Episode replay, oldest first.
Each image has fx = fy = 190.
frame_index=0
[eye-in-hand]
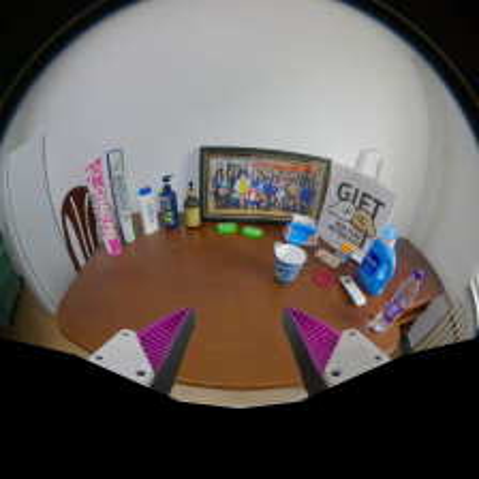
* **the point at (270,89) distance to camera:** 61.1 centimetres
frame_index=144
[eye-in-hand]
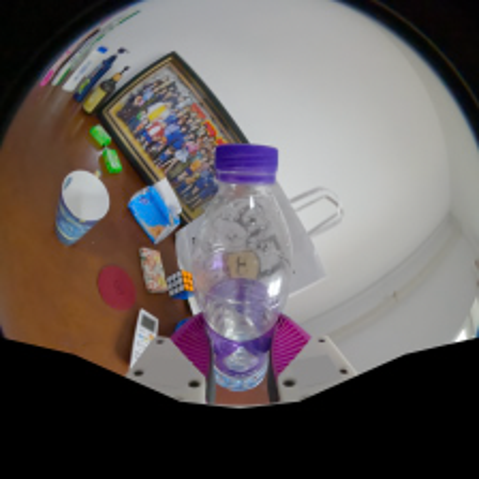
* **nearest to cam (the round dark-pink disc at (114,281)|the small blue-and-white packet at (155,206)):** the round dark-pink disc
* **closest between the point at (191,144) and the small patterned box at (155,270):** the small patterned box at (155,270)
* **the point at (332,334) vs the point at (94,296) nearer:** the point at (94,296)
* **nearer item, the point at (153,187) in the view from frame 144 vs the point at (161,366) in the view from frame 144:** the point at (161,366) in the view from frame 144
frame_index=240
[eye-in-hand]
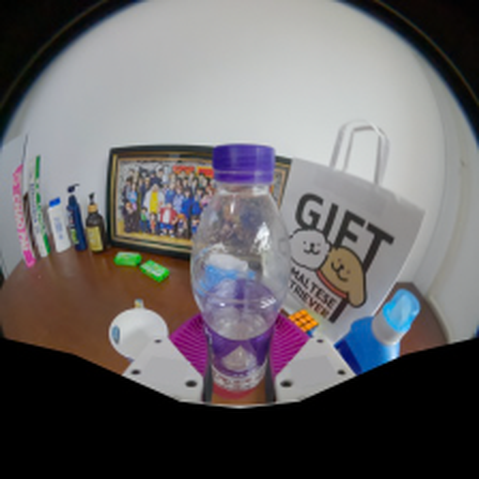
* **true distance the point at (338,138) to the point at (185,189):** 42.7 centimetres
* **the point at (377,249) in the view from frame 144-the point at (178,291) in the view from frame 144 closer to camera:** the point at (178,291) in the view from frame 144
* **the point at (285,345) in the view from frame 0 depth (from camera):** 40.0 centimetres
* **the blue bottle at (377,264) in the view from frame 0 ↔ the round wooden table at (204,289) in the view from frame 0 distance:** 58.0 centimetres
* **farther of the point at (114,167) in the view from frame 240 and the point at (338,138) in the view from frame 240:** the point at (114,167) in the view from frame 240
